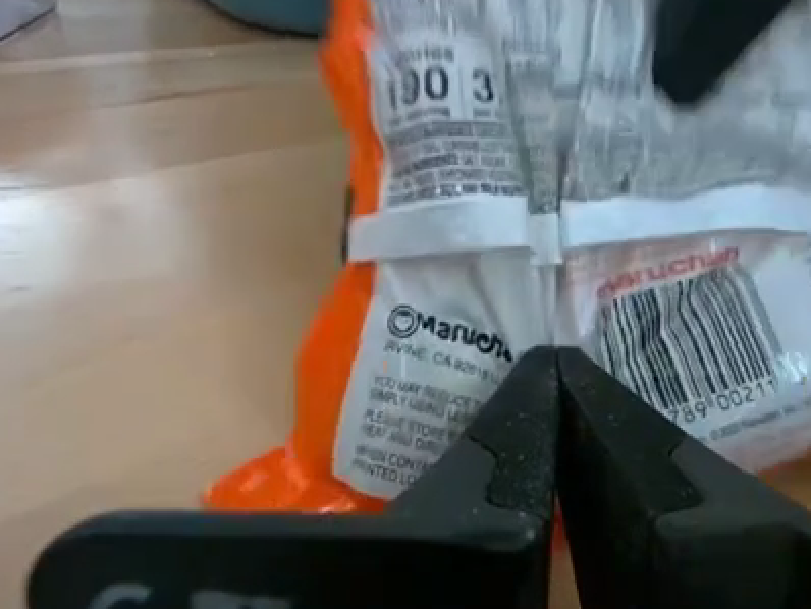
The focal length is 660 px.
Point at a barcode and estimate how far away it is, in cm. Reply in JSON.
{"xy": [687, 337], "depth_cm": 12.3}
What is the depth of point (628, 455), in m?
0.07
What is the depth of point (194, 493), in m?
0.12
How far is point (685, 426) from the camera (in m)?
0.12
